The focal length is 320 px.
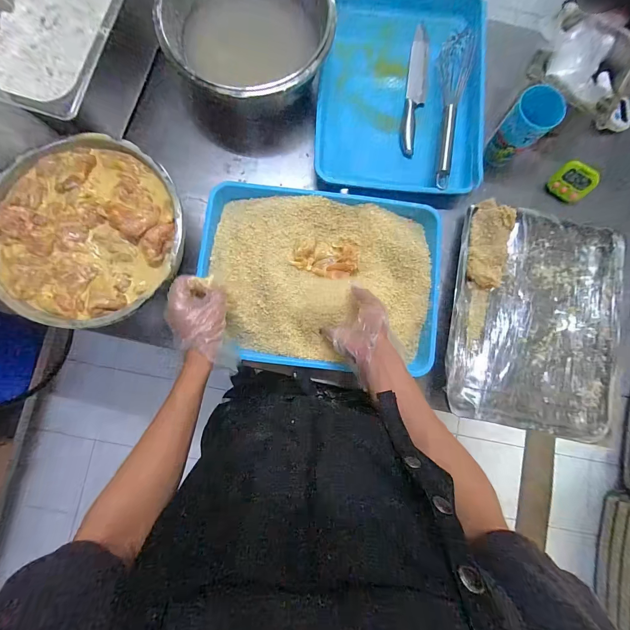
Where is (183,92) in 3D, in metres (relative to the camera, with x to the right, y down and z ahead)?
(-0.247, -0.418, 0.598)

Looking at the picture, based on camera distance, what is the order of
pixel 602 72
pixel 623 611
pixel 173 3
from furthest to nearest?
pixel 623 611, pixel 602 72, pixel 173 3

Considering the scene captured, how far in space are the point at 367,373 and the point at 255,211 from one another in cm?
34.0

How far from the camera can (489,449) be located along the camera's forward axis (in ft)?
4.425

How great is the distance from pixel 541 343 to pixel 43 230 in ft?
2.643

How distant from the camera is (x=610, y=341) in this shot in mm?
534

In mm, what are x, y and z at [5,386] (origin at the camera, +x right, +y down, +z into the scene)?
(-1041, 243, 1072)

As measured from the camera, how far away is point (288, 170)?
2.003ft

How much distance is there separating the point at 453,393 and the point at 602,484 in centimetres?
122.2

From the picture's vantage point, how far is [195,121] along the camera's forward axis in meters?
0.608

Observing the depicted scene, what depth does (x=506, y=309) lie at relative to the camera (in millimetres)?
550

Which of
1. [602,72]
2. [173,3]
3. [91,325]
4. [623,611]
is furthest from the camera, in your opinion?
[623,611]

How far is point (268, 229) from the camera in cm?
54.3

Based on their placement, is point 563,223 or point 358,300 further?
point 563,223

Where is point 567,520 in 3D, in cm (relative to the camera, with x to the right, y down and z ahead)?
(103.2, 84.2, 130.0)

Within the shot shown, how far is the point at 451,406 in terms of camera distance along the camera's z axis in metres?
0.521

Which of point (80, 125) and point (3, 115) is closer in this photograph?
point (3, 115)

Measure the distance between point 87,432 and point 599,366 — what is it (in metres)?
1.797

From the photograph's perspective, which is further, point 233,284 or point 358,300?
point 233,284

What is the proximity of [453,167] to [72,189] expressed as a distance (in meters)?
0.648

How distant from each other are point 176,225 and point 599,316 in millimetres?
715

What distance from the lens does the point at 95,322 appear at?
44.1 centimetres

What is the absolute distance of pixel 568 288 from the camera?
55.9 cm
